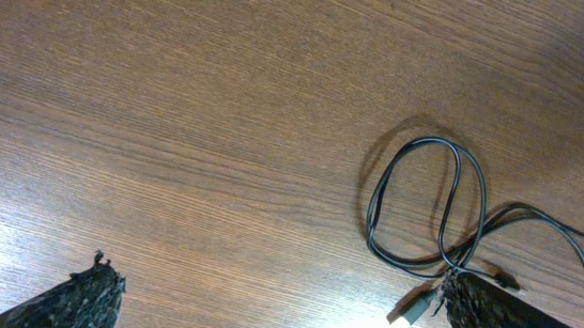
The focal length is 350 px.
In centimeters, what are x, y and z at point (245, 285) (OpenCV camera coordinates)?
(-3.9, 10.1, 28.7)

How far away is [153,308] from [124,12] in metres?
0.230

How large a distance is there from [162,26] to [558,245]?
1.267ft

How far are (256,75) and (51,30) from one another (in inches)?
5.78

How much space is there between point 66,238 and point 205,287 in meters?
0.114

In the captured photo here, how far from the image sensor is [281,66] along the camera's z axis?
0.264m

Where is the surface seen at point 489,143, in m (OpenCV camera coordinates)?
(0.167, -0.017, 0.292)

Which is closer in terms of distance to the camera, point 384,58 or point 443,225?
point 384,58

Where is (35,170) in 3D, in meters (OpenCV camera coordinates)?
(-0.191, 0.005, 0.256)

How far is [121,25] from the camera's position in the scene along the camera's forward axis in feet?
0.812

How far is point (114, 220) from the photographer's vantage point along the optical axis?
268 mm

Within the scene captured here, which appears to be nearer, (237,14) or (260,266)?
(237,14)

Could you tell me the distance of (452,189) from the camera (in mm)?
294

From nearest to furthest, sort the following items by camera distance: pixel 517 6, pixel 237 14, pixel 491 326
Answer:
pixel 491 326 < pixel 237 14 < pixel 517 6

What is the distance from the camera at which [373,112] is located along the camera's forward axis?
0.910ft

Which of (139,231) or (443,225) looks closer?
(139,231)

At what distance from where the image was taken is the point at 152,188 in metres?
0.267

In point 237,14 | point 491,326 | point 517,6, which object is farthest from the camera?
point 517,6

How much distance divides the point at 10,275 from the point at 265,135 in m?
0.225

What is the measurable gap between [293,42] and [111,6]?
0.433ft

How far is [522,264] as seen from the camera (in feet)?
1.028

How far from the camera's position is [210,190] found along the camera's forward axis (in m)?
0.272

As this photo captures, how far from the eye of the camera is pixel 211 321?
0.948 ft
